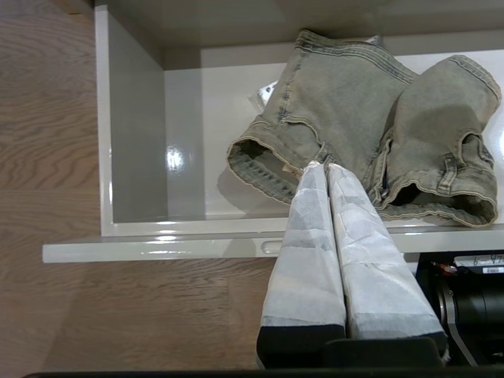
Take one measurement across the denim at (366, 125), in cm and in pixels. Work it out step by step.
True size ~ 26.5 cm
Endpoints: (262, 112), (484, 141)
Size in the image = sqrt((484 - 262)**2 + (141 - 112)**2) = 224 px
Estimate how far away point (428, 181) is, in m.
0.336
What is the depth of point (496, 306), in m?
0.645
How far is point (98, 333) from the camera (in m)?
0.864
